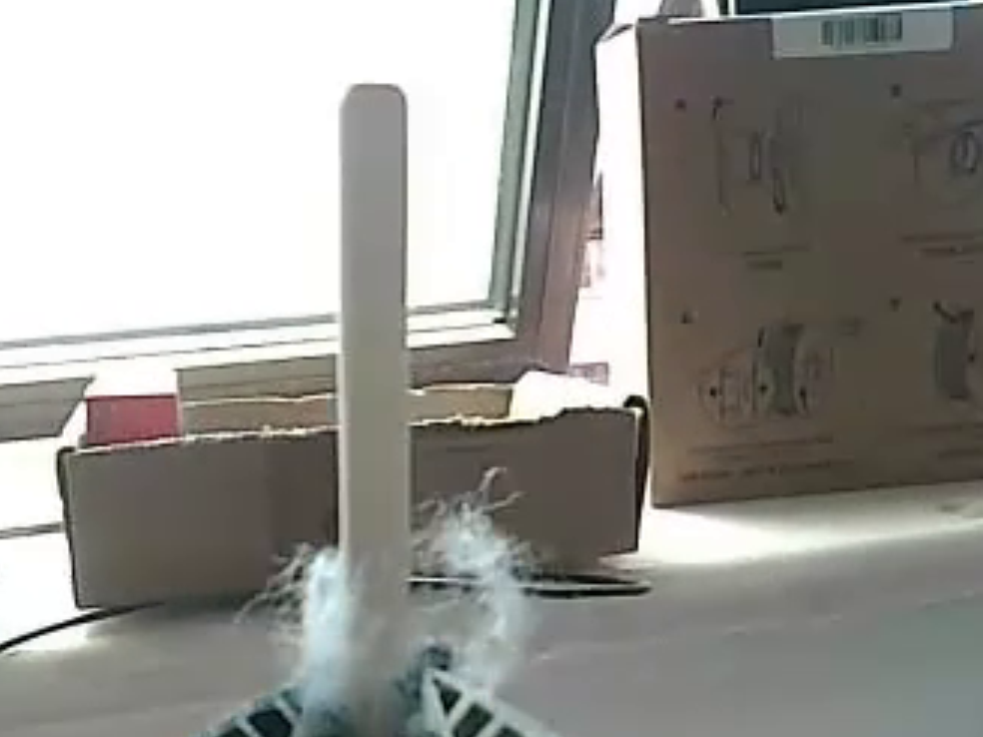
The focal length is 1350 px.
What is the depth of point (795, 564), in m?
0.47
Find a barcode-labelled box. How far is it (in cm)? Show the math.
Location: (849, 268)
Edge pixels: (869, 8), (886, 487)
Size in pixels = √((886 - 869)² + (487 - 8)²) = 479 px
Physical size ≈ 18.5 cm
Depth = focal length × physical size / size in pixels = 1350 × 18.5 / 479 = 52.1 cm
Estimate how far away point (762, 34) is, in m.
0.51
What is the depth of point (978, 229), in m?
0.53
